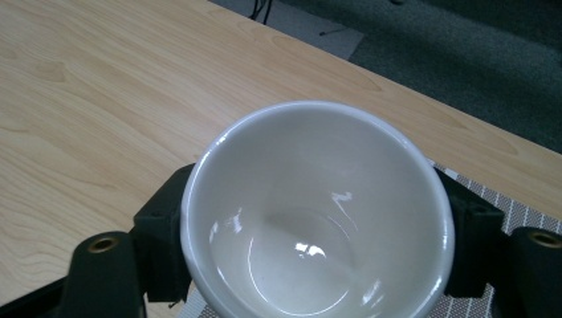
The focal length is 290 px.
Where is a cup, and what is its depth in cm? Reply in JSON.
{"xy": [317, 212], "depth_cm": 9.8}
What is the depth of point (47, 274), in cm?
22.1
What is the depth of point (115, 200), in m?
0.247
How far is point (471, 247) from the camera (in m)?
0.069
